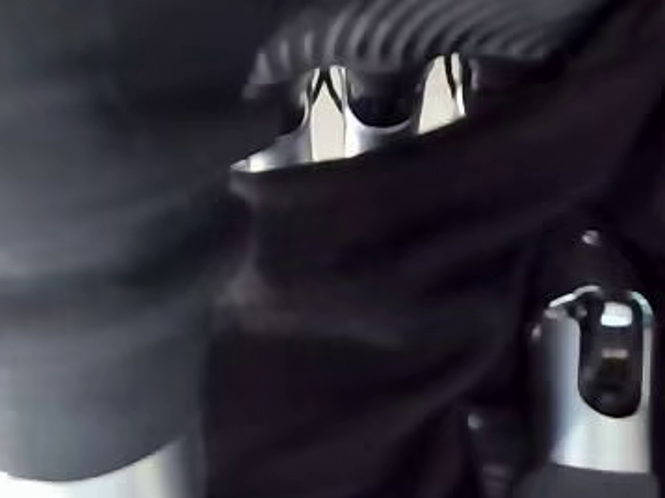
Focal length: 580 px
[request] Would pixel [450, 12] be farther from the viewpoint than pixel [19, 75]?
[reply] yes
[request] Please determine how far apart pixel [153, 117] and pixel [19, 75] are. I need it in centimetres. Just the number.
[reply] 2.5
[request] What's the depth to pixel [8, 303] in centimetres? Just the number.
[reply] 12.0
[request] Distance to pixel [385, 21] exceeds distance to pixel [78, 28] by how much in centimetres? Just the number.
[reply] 8.0
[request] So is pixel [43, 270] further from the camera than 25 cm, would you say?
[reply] no
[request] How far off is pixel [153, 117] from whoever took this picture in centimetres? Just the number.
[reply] 11.9
